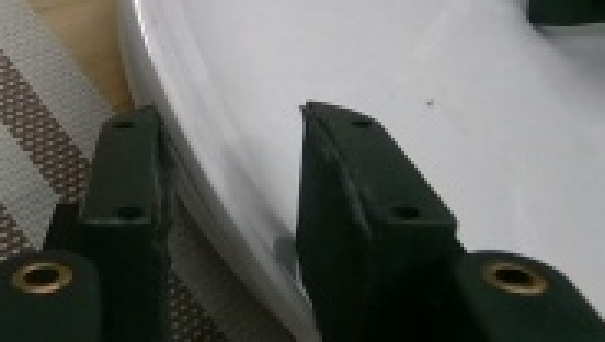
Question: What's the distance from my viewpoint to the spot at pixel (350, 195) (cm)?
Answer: 8.3cm

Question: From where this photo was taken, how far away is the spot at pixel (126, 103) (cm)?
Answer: 16.8cm

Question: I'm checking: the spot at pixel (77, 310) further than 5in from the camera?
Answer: Nope

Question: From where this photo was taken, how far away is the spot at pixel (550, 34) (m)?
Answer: 0.250m

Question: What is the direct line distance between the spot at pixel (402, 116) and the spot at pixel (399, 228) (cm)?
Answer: 12.8cm

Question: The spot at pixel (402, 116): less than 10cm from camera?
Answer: Nope

